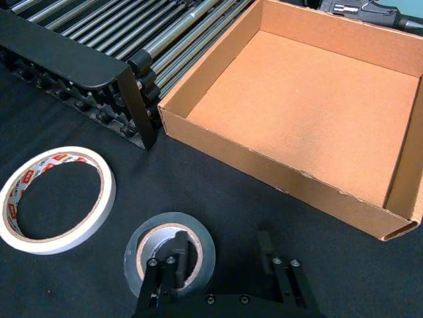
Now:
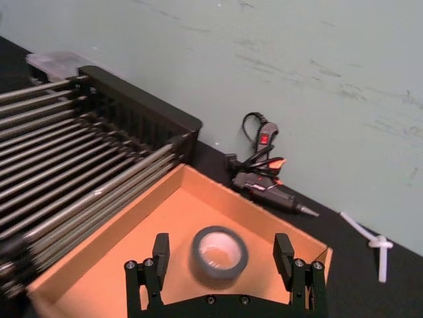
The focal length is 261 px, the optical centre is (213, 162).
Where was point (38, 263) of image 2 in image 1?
[159, 85]
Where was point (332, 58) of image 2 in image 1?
out of view
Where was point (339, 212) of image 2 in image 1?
out of view
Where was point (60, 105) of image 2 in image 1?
out of view
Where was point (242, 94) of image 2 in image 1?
out of view
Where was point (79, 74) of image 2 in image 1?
out of view
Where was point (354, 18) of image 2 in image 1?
out of view
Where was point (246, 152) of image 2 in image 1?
out of view
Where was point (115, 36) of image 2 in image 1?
out of view
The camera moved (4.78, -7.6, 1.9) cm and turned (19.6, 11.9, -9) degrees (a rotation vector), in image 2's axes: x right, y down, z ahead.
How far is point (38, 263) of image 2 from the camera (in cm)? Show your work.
Same point in image 1: (159, 85)
Lens distortion: small
With the camera's turn undone = (159, 85) rotated by (-19.6, -11.9, 9) degrees = (109, 163)
Shift in y = 163 - 263 = -100 px
Pixels from centre = 163 - 162 = 1 px
Depth = (focal length * move down - pixels from centre * move ahead) / shift = (261 * (-7.6) - 1 * 1.9) / (-100) = (-1983.6 - 1.9) / (-100) = -1985.5 / (-100) = 19.9 cm
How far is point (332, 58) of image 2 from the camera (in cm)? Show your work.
Same point in image 1: out of view, so can't triangulate
Estimated depth ≈ 29.6 cm
